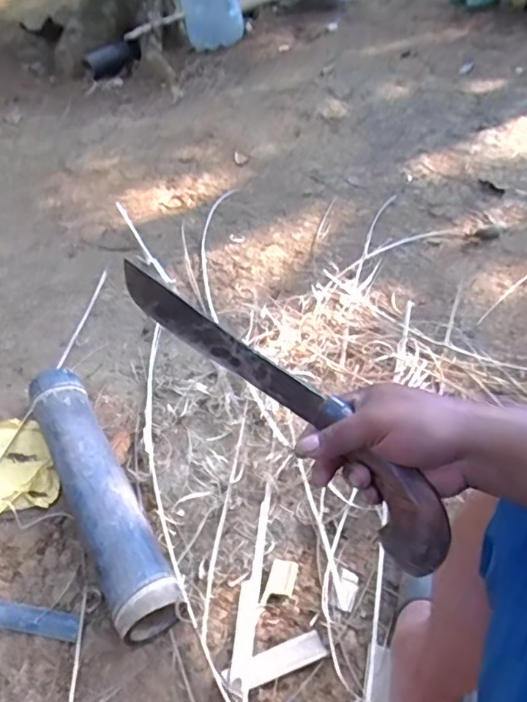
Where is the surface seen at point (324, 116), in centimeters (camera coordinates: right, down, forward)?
(22.3, -85.7, 200.4)

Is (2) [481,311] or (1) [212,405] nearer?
(1) [212,405]

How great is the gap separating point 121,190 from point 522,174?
4.190ft

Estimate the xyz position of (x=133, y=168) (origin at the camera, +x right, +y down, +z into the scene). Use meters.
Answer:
(-0.409, -0.574, 1.725)

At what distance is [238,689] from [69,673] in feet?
0.753

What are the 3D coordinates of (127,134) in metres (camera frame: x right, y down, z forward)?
(-0.476, -0.760, 1.922)

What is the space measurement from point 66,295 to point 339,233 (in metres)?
0.702

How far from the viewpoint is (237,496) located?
89.6 cm

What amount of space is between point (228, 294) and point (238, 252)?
0.165 m

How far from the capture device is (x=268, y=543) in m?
0.839

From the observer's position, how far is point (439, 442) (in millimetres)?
367

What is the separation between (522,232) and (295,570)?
1.139 meters

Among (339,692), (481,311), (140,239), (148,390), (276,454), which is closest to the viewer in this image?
(339,692)

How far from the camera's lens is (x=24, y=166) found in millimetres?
1778

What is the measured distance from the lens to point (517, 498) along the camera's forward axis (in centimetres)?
37.3

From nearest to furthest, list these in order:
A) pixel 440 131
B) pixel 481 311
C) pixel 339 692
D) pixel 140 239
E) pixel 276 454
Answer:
pixel 339 692, pixel 276 454, pixel 481 311, pixel 140 239, pixel 440 131

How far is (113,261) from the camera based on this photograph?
1.329 m

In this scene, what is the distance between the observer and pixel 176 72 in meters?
2.409

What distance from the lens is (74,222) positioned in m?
1.490

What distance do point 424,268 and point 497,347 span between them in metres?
0.307

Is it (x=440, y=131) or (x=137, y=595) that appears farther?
(x=440, y=131)

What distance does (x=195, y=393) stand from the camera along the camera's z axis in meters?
1.042

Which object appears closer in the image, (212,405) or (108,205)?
(212,405)
